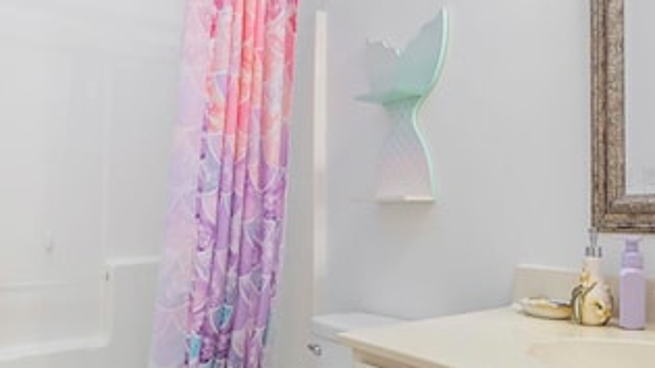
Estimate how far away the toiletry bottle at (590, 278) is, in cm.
111.0
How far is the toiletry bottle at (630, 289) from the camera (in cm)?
105.9
